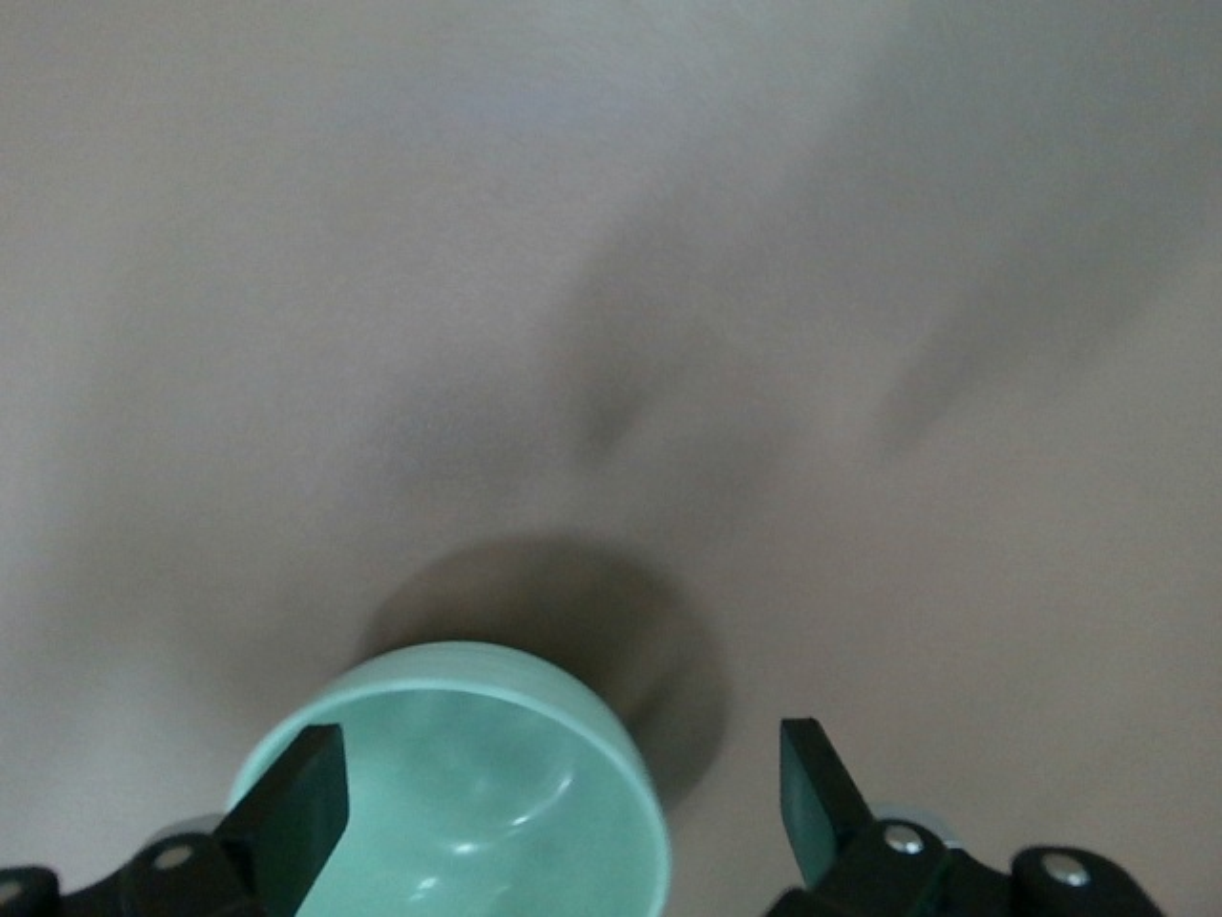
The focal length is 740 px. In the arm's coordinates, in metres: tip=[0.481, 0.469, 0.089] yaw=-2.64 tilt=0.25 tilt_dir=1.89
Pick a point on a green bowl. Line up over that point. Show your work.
Green bowl: pixel (461, 805)
Where the gripper would land: (591, 548)
Error right in the image ≈ -0.043 m
Error up in the image ≈ -0.081 m
Image right, in the arm's axes = (cos(yaw), sin(yaw)) = (cos(-2.64), sin(-2.64)) = (-0.877, -0.481)
Image up, in the arm's axes = (-sin(yaw), cos(yaw)) = (0.481, -0.877)
Move = error right × image right + error up × image up = -0.043 × (-0.877, -0.481) + (-0.081) × (0.481, -0.877) = (-0.001, 0.092) m
Goal = tip + move = (0.481, 0.469) + (-0.001, 0.092) = (0.480, 0.561) m
Length of the move = √((-0.001)² + 0.092²) = 0.092 m
Already lined up (within 0.02 m)? 0.092 ≥ 0.02, so no
